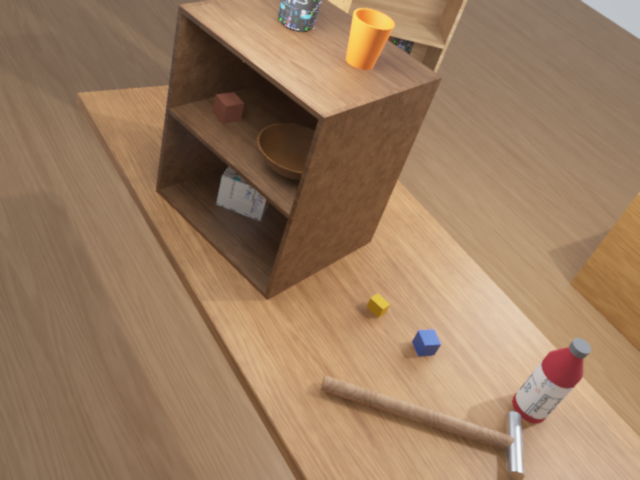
<question>Teleop here, how wide is the cup so I can set the jaws?
1: 5.4 cm
2: 9.8 cm
3: 18.0 cm</question>
<answer>1</answer>
<question>is the cube at (228, 107) thinner than 2 cm across
1: Yes
2: No</question>
<answer>2</answer>
<question>Determine the length of the cup.
1: 9.3 cm
2: 6.4 cm</question>
<answer>1</answer>
